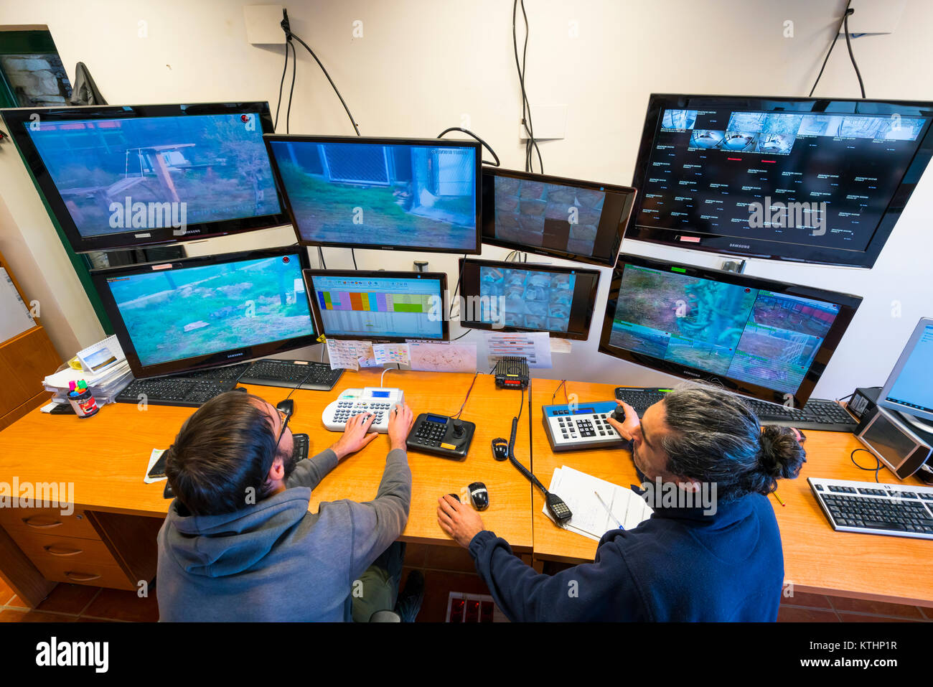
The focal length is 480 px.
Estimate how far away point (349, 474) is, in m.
1.525
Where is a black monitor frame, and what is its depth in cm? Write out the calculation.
Location: (740, 281)
Endpoints: (606, 311), (839, 341)
Apparent size = sqrt((839 - 606)**2 + (341 - 311)**2) = 235 px
True size ~ 73.3 cm
Depth = focal length * true size / apparent size = 480 * 73.3 / 235 = 149.7 cm
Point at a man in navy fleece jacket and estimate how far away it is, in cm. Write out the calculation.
Location: (672, 535)
Endpoints: (499, 605), (804, 459)
Apparent size = sqrt((804 - 499)**2 + (605 - 459)**2) = 338 px
True size ~ 74.6 cm
Depth = focal length * true size / apparent size = 480 * 74.6 / 338 = 105.9 cm
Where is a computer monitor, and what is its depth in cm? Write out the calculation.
Location: (724, 326)
Endpoints: (606, 306), (836, 345)
Apparent size = sqrt((836 - 606)**2 + (345 - 306)**2) = 233 px
True size ~ 74.9 cm
Depth = focal length * true size / apparent size = 480 * 74.9 / 233 = 154.3 cm
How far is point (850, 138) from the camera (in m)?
1.318
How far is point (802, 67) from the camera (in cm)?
166.6
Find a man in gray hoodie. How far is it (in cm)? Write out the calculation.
Location: (270, 518)
Endpoints: (159, 546), (410, 482)
Apparent size = sqrt((410 - 159)**2 + (546 - 482)**2) = 259 px
True size ~ 58.7 cm
Depth = focal length * true size / apparent size = 480 * 58.7 / 259 = 108.8 cm
